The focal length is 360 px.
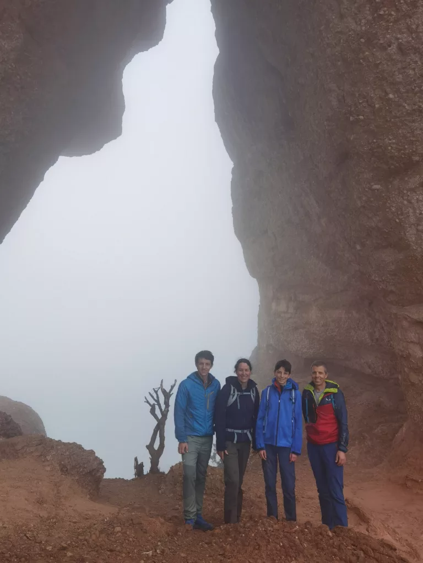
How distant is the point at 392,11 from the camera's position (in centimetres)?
899

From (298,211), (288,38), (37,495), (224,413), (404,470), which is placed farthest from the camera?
(298,211)

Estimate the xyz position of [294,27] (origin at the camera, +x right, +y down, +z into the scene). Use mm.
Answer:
(2926, -8974, 12539)

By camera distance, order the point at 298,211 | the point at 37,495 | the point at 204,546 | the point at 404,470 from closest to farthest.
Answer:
the point at 204,546 < the point at 37,495 < the point at 404,470 < the point at 298,211

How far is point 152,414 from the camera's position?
13508mm

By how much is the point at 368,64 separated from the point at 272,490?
1058 centimetres

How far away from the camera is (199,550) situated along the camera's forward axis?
505 cm

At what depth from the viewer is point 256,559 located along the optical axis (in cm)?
468

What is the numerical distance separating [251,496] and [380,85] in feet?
37.2

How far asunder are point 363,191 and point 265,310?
12.9m

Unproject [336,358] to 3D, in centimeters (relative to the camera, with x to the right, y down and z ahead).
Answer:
(575, 353, 1630)

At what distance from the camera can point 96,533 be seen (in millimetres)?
5492

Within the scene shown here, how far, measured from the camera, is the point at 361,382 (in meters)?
15.3

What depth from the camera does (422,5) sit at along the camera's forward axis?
8.68 meters

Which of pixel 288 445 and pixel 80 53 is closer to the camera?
pixel 288 445

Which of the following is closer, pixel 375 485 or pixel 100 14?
pixel 375 485

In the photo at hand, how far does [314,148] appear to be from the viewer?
43.3 ft

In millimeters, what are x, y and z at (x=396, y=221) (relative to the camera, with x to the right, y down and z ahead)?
(5292, -1722, 10141)

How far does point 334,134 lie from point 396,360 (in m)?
8.59

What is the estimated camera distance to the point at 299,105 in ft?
44.0

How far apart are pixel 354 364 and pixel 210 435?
36.3 ft

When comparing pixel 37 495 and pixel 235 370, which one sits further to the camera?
pixel 37 495

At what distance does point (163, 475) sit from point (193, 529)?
6.39 metres
